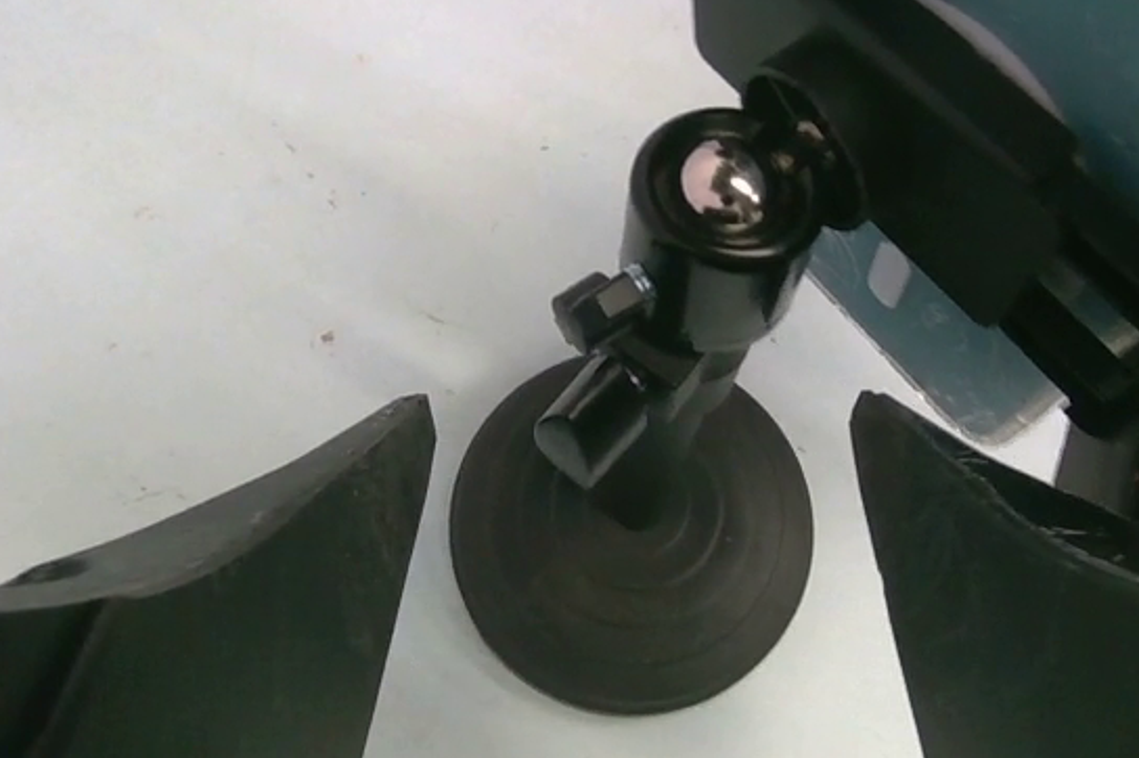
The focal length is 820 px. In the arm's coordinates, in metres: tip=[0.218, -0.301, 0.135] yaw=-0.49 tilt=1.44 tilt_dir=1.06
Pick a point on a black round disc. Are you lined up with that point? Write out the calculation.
Black round disc: at (624, 622)
Where the gripper would land if lowered vertically: (641, 392)
Gap right in the picture ≈ 0.011 m, ignoring height (the point only appears left of the landing spot because of the viewpoint)
Gap up in the picture ≈ -0.018 m
Picture right, in the arm's axes = (cos(yaw), sin(yaw)) = (cos(-0.49), sin(-0.49)) = (0.882, -0.471)
Picture up, in the arm's axes = (-sin(yaw), cos(yaw)) = (0.471, 0.882)
Move = gap right × picture right + gap up × picture up = 0.011 × (0.882, -0.471) + (-0.018) × (0.471, 0.882) = (0.001, -0.021) m
Target = tip + move = (0.218, -0.301) + (0.001, -0.021) = (0.219, -0.322) m
Distance to move = √(0.001² + (-0.021)²) = 0.021 m
Lined up (within 0.02 m)? 0.021 ≥ 0.02, so no
